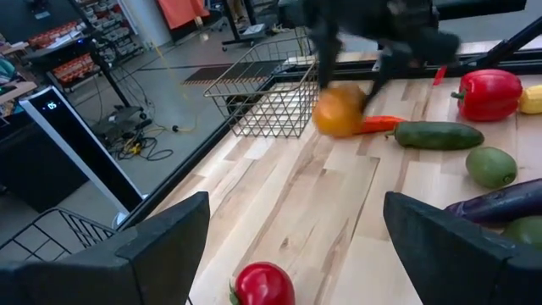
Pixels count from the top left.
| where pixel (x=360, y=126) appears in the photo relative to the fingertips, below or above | above |
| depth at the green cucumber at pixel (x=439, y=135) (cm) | 42.4 |
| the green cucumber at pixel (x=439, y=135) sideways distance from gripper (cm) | right 24.6 |
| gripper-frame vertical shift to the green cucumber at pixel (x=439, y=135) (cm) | down 6.1 |
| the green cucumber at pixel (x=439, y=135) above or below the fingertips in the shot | above |
